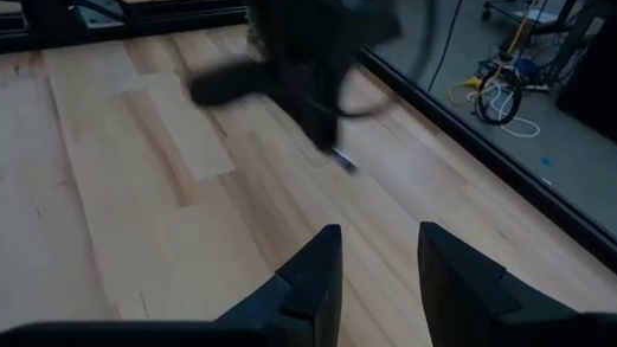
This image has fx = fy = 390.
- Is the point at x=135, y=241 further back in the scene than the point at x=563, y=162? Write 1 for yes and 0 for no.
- 0
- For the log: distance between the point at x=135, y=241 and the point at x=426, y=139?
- About 12.7 in apart.
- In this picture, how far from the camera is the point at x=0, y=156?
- Approximately 14.6 in.
